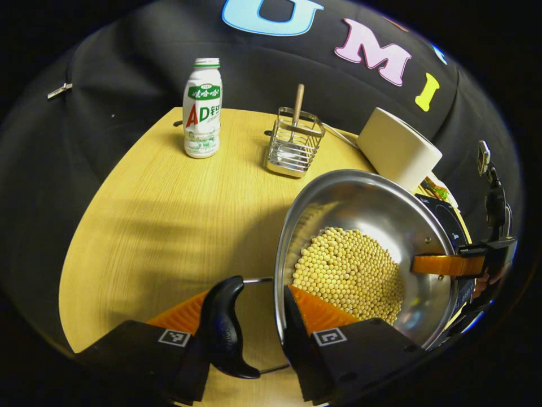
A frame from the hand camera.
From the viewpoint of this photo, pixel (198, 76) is 7.0 in away.
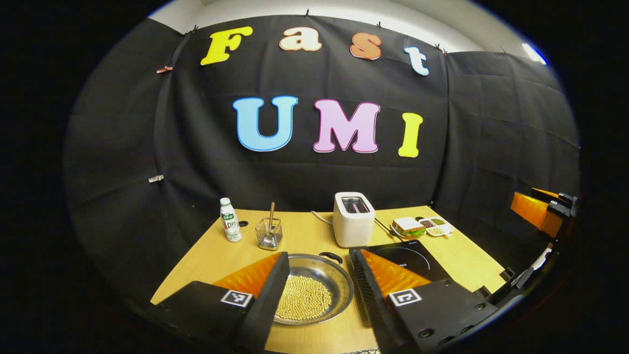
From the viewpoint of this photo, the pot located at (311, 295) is 15.0 in away.
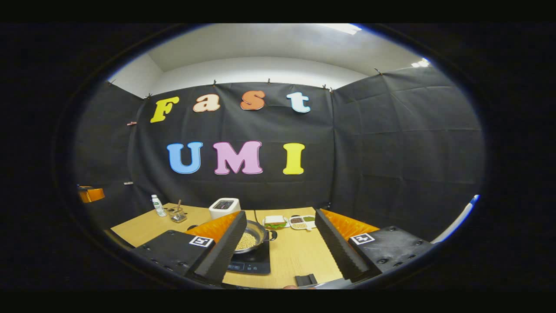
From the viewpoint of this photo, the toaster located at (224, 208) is 23.9 in away.
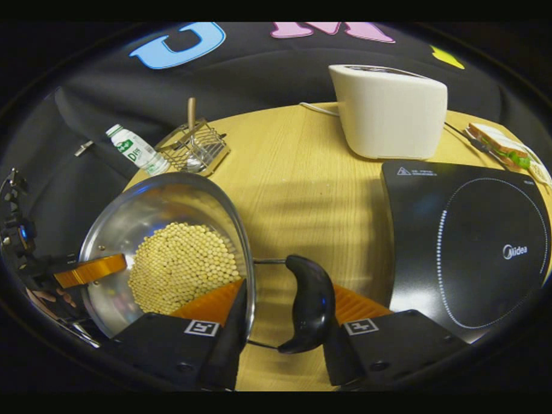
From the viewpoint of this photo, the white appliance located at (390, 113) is 5.5 in away.
